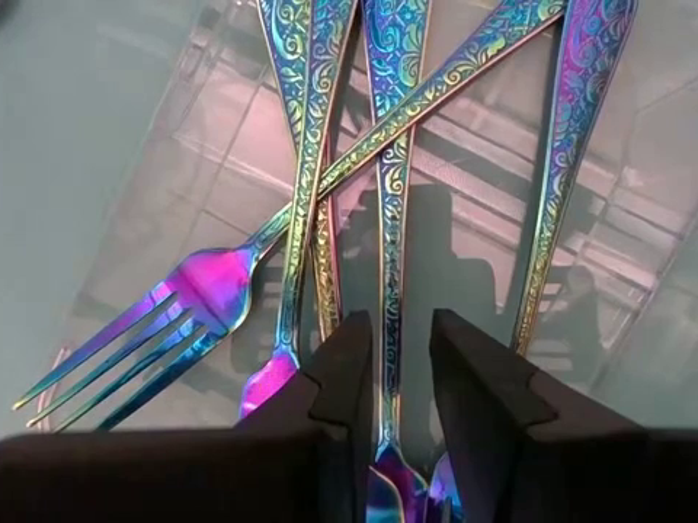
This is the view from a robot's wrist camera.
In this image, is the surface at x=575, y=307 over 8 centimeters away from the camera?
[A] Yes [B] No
A
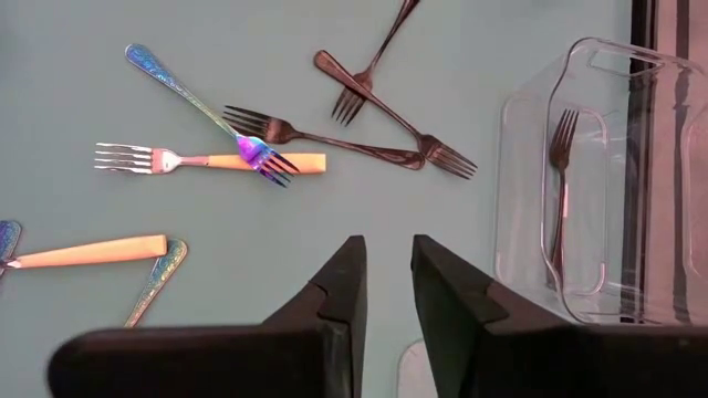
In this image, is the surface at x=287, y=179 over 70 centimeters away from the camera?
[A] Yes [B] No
B
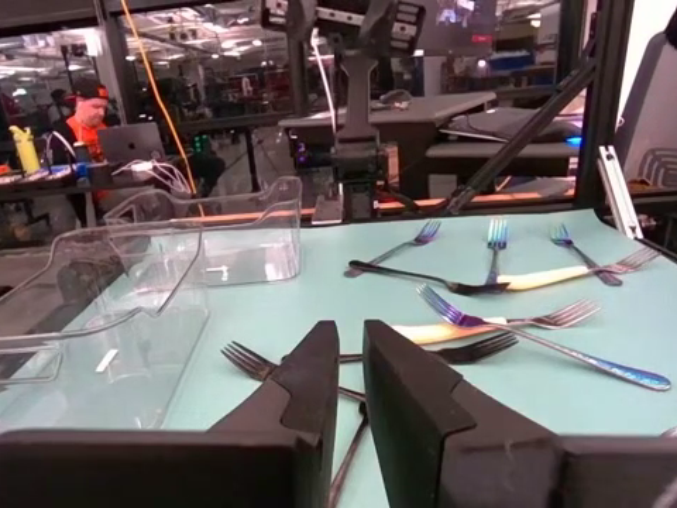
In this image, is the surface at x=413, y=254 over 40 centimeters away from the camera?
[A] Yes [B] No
A
